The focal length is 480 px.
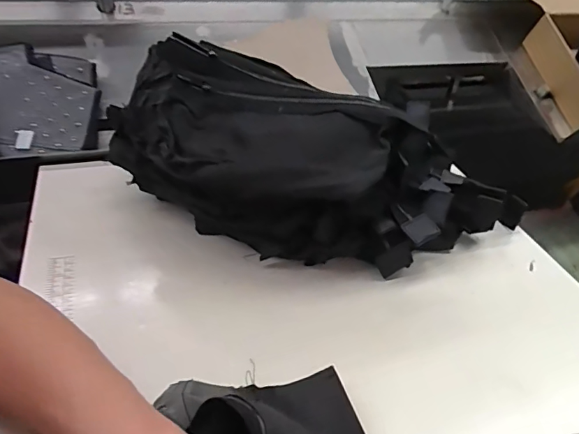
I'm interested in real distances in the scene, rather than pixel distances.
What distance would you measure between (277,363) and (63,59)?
25.29 inches

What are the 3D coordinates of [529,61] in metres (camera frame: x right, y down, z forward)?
(0.548, -0.354, 1.083)

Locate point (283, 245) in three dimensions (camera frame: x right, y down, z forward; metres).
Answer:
(-0.005, 0.029, 0.468)

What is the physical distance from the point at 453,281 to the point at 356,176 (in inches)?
6.64

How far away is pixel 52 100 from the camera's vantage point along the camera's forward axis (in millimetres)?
723

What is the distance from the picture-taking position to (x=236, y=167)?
0.423 meters

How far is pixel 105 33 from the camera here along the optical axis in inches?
33.36

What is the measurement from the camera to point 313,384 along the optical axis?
0.361m

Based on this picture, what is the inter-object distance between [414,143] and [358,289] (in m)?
0.157

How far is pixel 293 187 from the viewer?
415 millimetres

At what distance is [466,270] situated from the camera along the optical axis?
1.660 feet

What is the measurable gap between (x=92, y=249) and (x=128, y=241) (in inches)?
1.41

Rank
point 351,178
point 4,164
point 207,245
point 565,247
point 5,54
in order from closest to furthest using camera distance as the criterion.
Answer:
point 351,178 → point 207,245 → point 4,164 → point 5,54 → point 565,247

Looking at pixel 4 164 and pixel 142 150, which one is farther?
pixel 4 164

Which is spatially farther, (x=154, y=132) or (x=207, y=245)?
(x=207, y=245)

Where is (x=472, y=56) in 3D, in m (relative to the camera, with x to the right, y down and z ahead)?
(0.435, -0.381, 1.130)

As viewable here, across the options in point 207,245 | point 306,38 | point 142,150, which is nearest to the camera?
point 142,150

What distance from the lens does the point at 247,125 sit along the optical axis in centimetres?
47.1

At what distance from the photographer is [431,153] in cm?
47.9

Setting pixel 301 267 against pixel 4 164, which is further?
pixel 4 164

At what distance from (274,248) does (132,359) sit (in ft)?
0.537

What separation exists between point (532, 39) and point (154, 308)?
106.5 cm

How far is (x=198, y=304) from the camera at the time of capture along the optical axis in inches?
17.93
